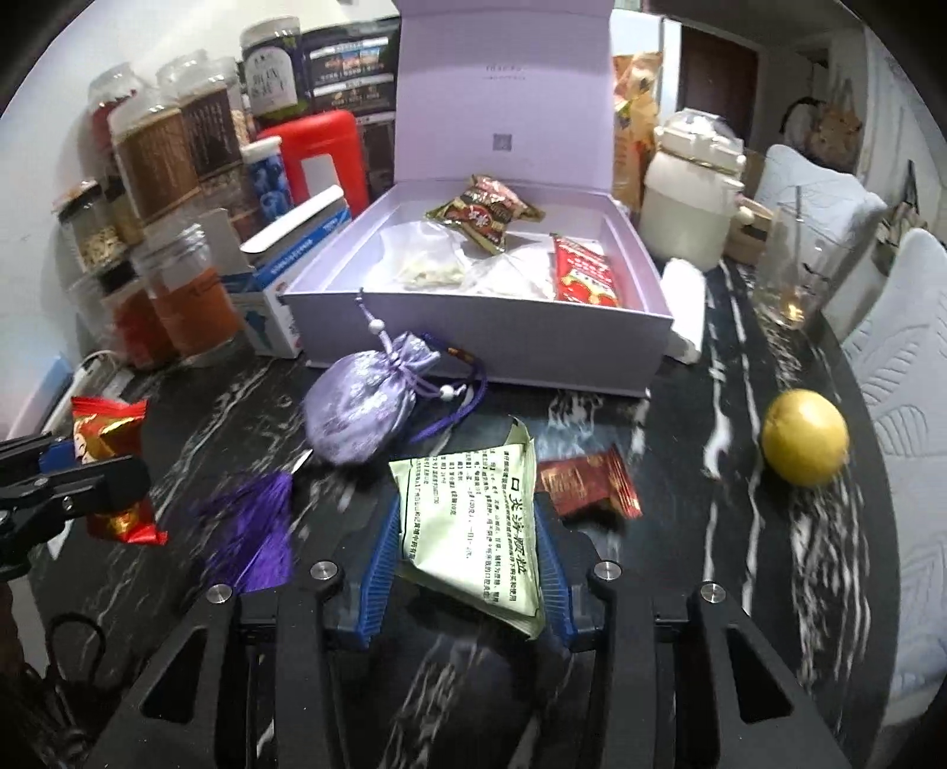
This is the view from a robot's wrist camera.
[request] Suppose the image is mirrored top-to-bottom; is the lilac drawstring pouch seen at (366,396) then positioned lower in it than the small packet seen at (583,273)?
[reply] no
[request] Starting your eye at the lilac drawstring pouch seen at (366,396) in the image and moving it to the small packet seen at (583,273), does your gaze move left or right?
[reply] right
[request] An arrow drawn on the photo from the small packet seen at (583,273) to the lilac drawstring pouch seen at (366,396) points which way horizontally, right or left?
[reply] left
